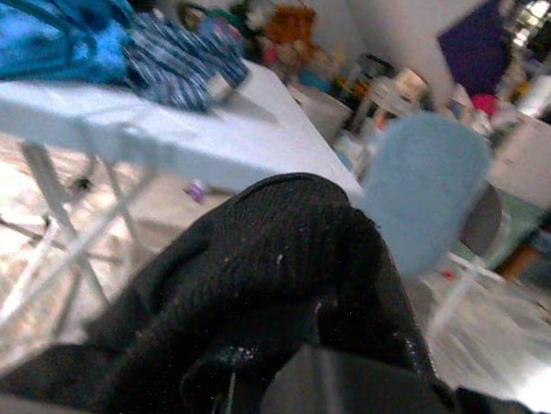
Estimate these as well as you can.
Query: I'd like the distance from the camera to the point at <113, 24>. I need it in cm.
Result: 52.4 cm
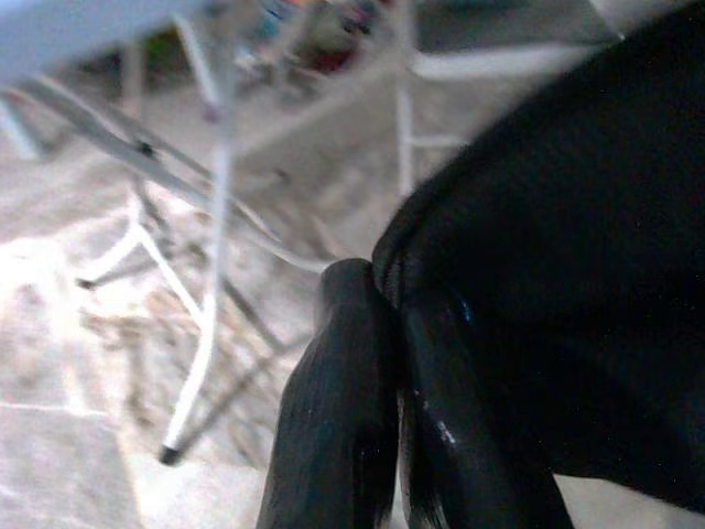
Query: I'd like the distance from the camera to the point at <65, 312>. I need it in cm.
Result: 104.1 cm
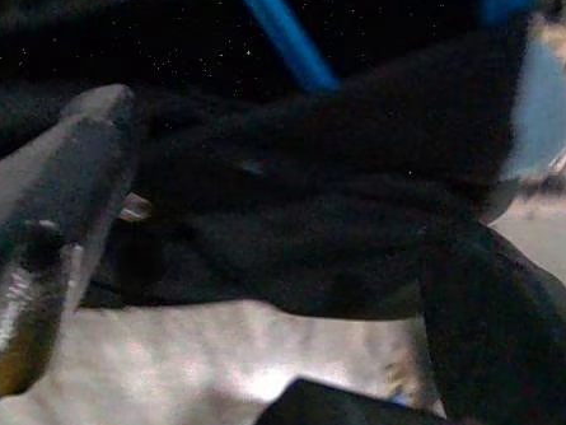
Query: I'd like the distance from the camera to the point at <492, 392>. I need it in cm.
Result: 7.8 cm
